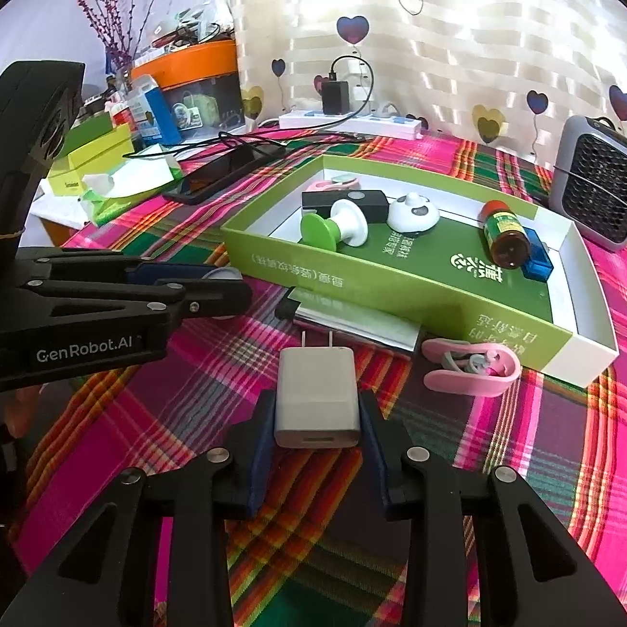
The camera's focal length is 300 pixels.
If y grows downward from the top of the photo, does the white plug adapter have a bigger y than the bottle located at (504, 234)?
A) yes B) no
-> A)
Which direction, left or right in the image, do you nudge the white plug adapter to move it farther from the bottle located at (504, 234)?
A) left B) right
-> A)
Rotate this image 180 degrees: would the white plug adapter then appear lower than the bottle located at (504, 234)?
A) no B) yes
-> A)
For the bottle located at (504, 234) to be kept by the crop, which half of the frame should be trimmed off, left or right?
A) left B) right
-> A)
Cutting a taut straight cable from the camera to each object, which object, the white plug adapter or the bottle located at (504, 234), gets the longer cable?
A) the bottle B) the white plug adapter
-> A)
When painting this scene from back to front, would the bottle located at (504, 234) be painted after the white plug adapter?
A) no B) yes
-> A)
